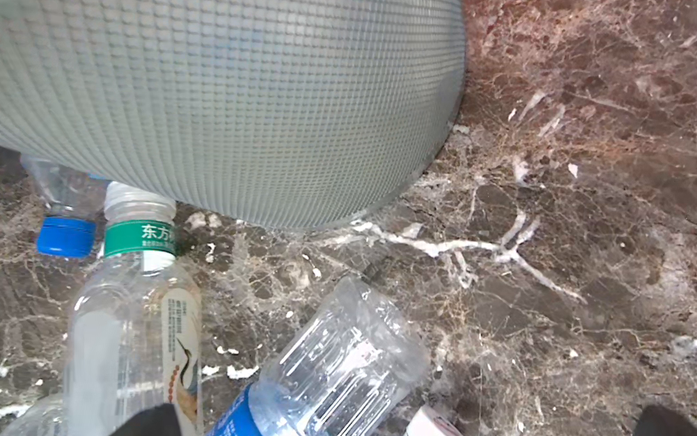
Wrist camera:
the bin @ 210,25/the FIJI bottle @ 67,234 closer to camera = bin
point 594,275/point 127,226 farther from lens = point 127,226
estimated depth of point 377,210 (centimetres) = 30.3
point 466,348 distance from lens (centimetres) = 26.7
